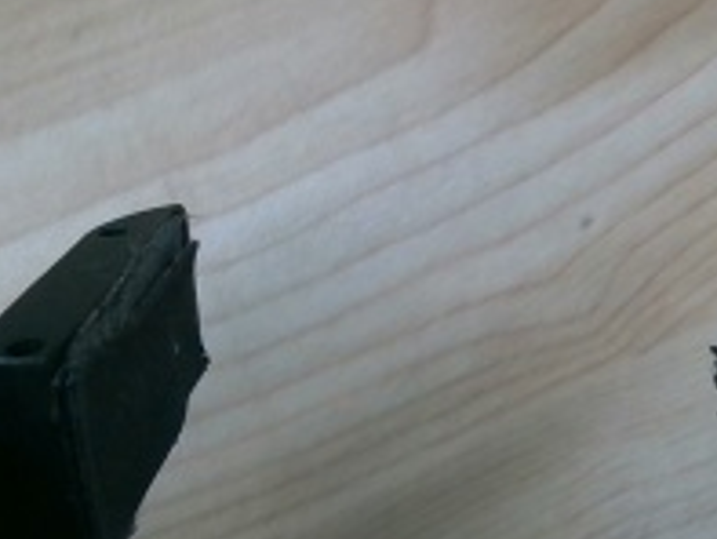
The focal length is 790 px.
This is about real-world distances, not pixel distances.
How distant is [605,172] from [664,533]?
0.065m

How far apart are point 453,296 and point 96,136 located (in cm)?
7.1

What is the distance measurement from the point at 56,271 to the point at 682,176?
0.368 feet

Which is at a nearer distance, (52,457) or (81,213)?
(52,457)

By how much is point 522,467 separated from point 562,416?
0.011 metres

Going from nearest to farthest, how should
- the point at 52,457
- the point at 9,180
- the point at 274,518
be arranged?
the point at 52,457
the point at 274,518
the point at 9,180

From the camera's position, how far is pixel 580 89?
0.153 m

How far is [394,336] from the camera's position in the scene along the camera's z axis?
0.134 metres

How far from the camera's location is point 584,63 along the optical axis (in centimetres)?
15.5

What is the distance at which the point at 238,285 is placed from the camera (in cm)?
13.7

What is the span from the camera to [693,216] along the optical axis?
143mm

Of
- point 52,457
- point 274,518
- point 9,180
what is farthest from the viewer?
point 9,180

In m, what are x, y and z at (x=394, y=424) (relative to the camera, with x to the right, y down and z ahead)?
(0.006, 0.025, 0.129)

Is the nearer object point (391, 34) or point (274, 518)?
point (274, 518)

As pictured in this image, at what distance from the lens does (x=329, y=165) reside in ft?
0.478

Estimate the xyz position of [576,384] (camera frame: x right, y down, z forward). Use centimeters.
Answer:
(3.7, 1.9, 13.1)

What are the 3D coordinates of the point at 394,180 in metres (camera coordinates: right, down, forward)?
(0.007, -0.016, 0.145)

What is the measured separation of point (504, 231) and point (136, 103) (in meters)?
0.072

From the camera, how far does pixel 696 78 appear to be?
0.154 metres

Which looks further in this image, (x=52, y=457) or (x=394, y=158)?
(x=394, y=158)

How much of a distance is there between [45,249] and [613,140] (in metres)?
0.105

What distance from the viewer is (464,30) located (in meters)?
0.157

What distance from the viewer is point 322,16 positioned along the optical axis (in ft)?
0.518
